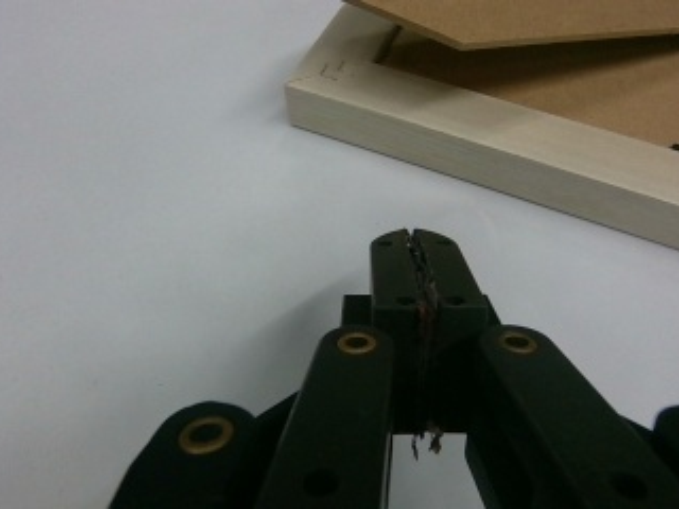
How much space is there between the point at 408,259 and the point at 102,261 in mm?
135

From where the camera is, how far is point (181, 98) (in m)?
0.23

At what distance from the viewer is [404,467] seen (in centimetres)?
13.5

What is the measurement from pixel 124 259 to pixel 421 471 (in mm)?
133

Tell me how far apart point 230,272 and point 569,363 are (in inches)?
5.26

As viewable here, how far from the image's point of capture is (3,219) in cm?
19.6

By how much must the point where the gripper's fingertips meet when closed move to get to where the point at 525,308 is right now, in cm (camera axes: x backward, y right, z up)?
(-4.7, 5.0, -1.2)

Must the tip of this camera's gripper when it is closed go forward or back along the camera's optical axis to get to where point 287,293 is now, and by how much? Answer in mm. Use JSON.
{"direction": "forward", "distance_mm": 57}

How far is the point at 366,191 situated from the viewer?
7.57 inches

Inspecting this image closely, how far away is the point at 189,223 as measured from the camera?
189mm

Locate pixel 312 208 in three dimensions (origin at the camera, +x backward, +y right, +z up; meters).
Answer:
(-0.189, -0.010, 0.019)

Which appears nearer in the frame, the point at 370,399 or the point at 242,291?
the point at 370,399

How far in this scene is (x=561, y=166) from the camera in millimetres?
169

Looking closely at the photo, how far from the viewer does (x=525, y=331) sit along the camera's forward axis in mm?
75

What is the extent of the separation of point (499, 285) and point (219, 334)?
4.00 inches

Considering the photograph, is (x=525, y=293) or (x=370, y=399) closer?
(x=370, y=399)

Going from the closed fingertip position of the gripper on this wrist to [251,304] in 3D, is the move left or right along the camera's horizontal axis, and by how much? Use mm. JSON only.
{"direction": "left", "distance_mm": 48}

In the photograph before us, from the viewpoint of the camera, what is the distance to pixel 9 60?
9.66 inches

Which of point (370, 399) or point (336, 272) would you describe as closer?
point (370, 399)

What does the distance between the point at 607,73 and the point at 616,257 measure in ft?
0.31

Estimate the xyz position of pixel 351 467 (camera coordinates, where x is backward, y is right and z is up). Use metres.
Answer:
(-0.050, 0.001, -0.023)

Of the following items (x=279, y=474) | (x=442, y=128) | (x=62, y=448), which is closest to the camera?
(x=279, y=474)

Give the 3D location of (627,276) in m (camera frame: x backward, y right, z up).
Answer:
(-0.166, 0.108, -0.008)

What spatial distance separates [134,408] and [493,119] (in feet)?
0.55

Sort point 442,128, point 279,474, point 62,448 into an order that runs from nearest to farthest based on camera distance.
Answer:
1. point 279,474
2. point 62,448
3. point 442,128

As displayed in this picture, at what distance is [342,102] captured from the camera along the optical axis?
0.625 feet

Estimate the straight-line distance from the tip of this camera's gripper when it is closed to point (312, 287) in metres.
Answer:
0.06
